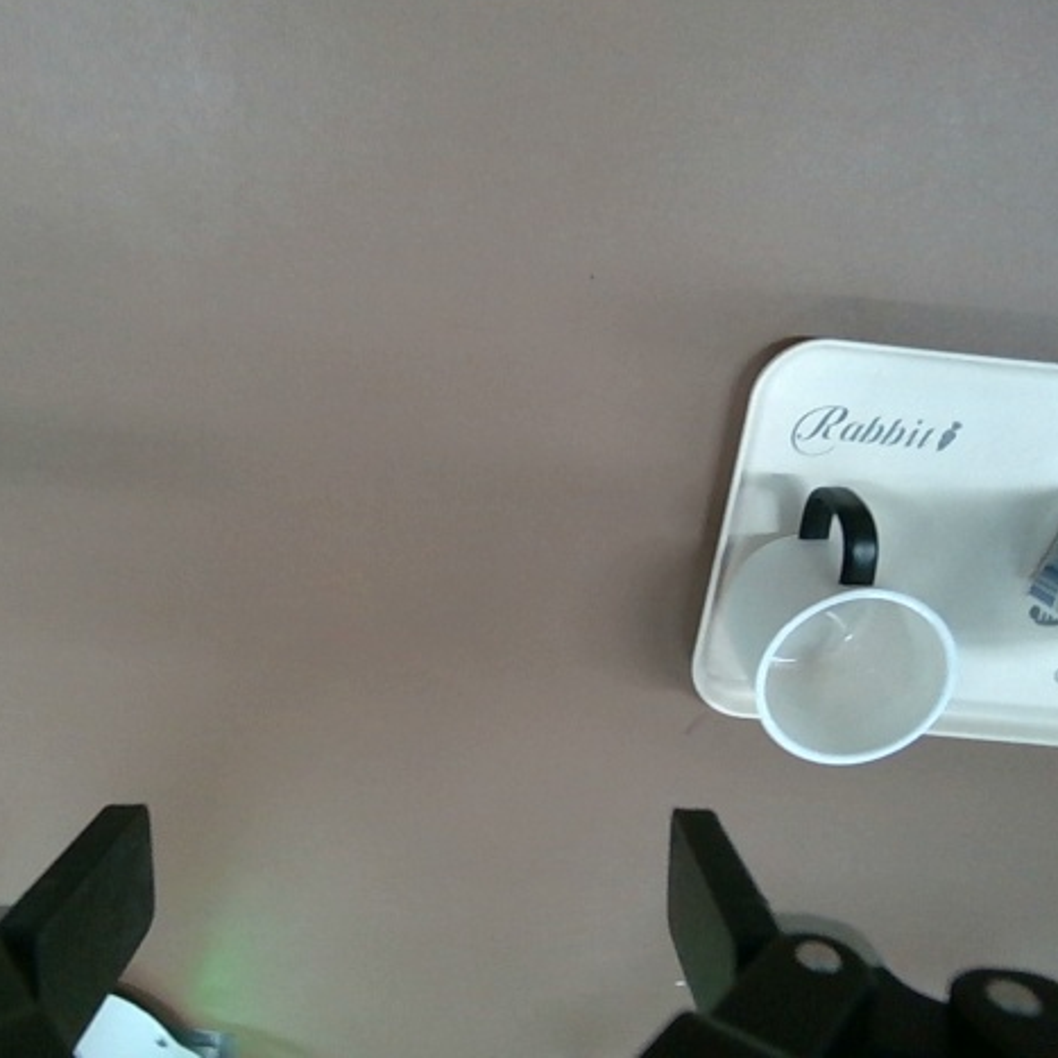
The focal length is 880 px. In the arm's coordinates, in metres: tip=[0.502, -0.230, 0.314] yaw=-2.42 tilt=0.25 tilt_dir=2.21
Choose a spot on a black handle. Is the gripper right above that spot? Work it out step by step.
Black handle: pixel (832, 504)
Going straight down, the gripper lands at: (456, 438)
Offset right in the image ≈ 0.183 m
Offset up in the image ≈ -0.021 m
Image right, in the arm's axes = (cos(yaw), sin(yaw)) = (cos(-2.42), sin(-2.42)) = (-0.751, -0.661)
Image up, in the arm's axes = (-sin(yaw), cos(yaw)) = (0.661, -0.751)
Move = offset right · image right + offset up · image up = 0.183 · (-0.751, -0.661) + (-0.021) · (0.661, -0.751) = (-0.151, -0.105) m
New position = tip + move = (0.502, -0.230) + (-0.151, -0.105) = (0.351, -0.335) m
Distance to move = √((-0.151)² + (-0.105)²) = 0.184 m
Lined up (within 0.02 m)? 0.184 ≥ 0.02, so no
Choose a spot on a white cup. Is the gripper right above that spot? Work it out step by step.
White cup: pixel (848, 660)
Going straight down, the gripper lands at: (456, 438)
Offset right in the image ≈ 0.218 m
Offset up in the image ≈ -0.125 m
Image right, in the arm's axes = (cos(yaw), sin(yaw)) = (cos(-2.42), sin(-2.42)) = (-0.751, -0.661)
Image up, in the arm's axes = (-sin(yaw), cos(yaw)) = (0.661, -0.751)
Move = offset right · image right + offset up · image up = 0.218 · (-0.751, -0.661) + (-0.125) · (0.661, -0.751) = (-0.246, -0.050) m
New position = tip + move = (0.502, -0.230) + (-0.246, -0.050) = (0.256, -0.280) m
Distance to move = √((-0.246)² + (-0.050)²) = 0.251 m
Lined up (within 0.02 m)? 0.251 ≥ 0.02, so no
